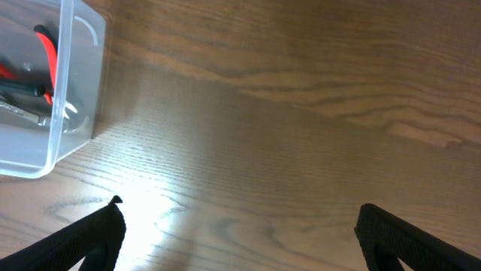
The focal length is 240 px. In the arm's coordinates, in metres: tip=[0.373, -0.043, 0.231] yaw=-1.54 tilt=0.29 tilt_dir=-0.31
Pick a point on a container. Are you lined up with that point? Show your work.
Container: at (35, 145)
Spot straight below the gripper: (221, 132)
Offset right in the picture ≈ -0.244 m
Offset up in the picture ≈ -0.018 m
Picture right, in the arm's axes = (cos(yaw), sin(yaw)) = (cos(-1.54), sin(-1.54)) = (0.031, -1.000)
Picture up, in the arm's axes = (-sin(yaw), cos(yaw)) = (1.000, 0.031)
Move = offset right × picture right + offset up × picture up = -0.244 × (0.031, -1.000) + (-0.018) × (1.000, 0.031) = (-0.026, 0.243) m
New position = tip + move = (0.373, -0.043) + (-0.026, 0.243) = (0.347, 0.200) m
Length of the move = √((-0.026)² + 0.243²) = 0.244 m
Lined up (within 0.02 m)? 0.244 ≥ 0.02, so no
